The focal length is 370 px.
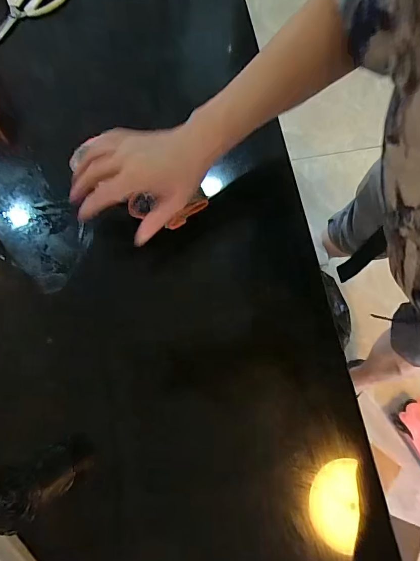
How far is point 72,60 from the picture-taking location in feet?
2.108

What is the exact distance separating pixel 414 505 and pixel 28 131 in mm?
1424

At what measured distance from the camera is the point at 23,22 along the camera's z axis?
1.839 ft

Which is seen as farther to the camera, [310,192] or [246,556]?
[310,192]

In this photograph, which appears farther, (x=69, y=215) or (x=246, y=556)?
(x=246, y=556)

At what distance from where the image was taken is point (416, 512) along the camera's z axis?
114.5 cm

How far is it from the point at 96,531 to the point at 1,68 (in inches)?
30.13

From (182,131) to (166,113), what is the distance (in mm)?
379

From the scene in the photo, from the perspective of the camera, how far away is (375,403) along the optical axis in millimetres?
1183

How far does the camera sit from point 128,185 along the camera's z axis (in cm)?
39.2

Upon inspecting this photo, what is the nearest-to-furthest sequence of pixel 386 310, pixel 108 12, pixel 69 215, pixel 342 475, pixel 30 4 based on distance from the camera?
pixel 69 215 < pixel 30 4 < pixel 108 12 < pixel 386 310 < pixel 342 475

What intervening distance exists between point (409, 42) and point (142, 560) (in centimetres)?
77.0

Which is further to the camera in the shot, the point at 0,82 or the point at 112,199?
the point at 0,82

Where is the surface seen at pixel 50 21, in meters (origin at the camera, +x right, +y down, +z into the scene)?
(-0.252, -0.406, 0.586)

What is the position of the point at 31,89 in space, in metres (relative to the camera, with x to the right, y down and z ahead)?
(-0.303, -0.322, 0.626)

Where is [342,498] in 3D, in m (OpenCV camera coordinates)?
(0.668, 1.109, 1.922)

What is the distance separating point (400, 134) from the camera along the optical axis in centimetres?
29.4

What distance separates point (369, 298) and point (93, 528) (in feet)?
3.084

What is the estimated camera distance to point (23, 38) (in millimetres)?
570

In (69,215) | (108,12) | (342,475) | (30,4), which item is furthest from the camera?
(342,475)

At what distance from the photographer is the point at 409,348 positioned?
82.7cm

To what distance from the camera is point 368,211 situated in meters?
0.762

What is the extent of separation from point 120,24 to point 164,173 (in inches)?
17.65
